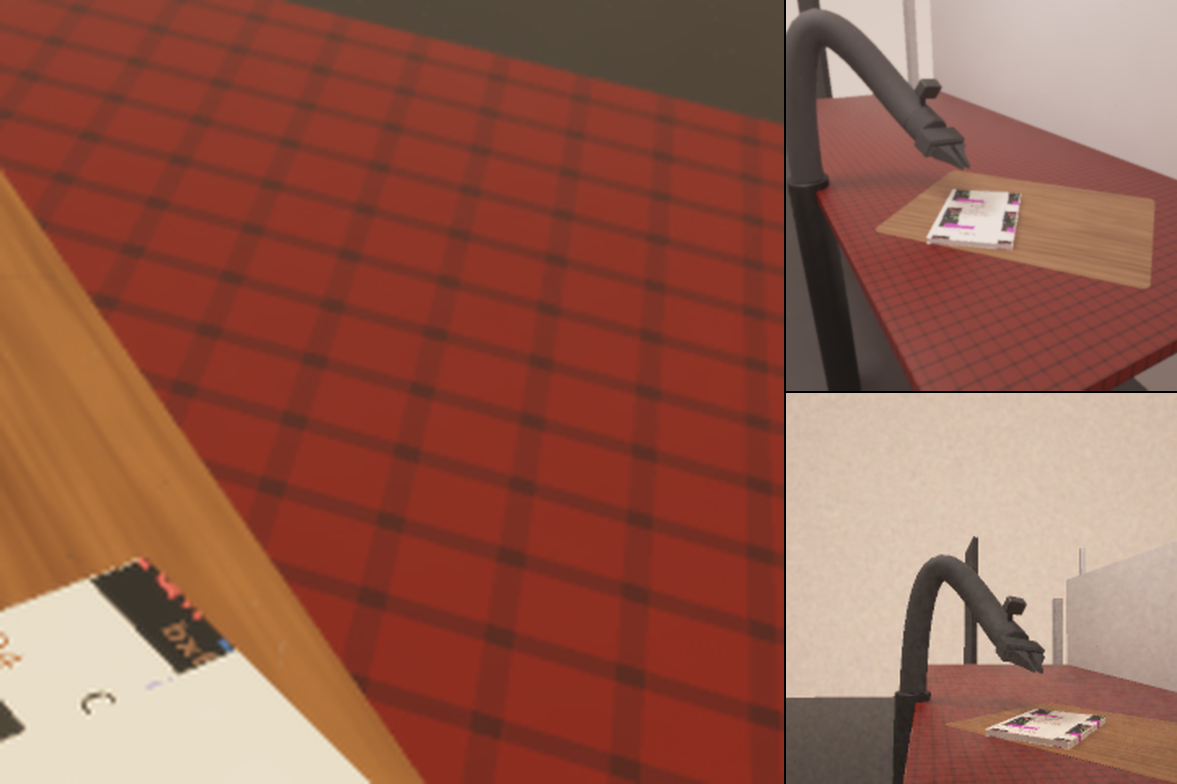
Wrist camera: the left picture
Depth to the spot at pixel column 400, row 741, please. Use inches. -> 12.5 inches
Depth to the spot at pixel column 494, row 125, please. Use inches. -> 20.3 inches
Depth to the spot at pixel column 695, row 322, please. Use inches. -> 17.9 inches
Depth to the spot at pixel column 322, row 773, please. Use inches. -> 11.5 inches
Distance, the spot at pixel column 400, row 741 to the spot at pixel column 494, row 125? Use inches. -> 9.3 inches
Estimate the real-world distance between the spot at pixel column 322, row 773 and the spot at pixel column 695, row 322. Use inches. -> 7.7 inches
